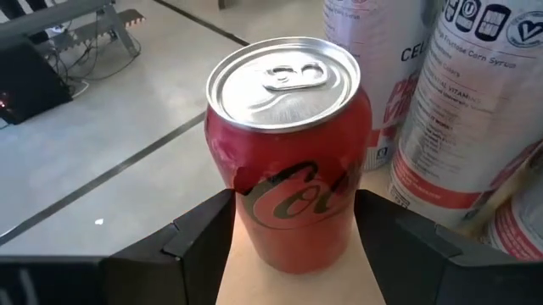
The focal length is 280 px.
**Question:** quick check: the tall silver printed beverage can at pixel (472, 132) left or right of the tool tip
**Answer:** right

**Question:** Gripper frame: the tall silver printed beverage can at pixel (472, 132)'s up/down offset from the tool axis, in centimetres?
**Answer:** 2.6 cm up

**Question:** how to center the jaws on the red can at pixel (289, 118)? left or right, up or down, how much
In centimetres, please.
**Answer:** 0.5 cm left, 3.7 cm up

**Question:** What is the depth gap between the gripper fingertips and the tall silver printed beverage can at pixel (472, 132), along the approach direction only, in centimetres?
**Answer:** 1.3 cm

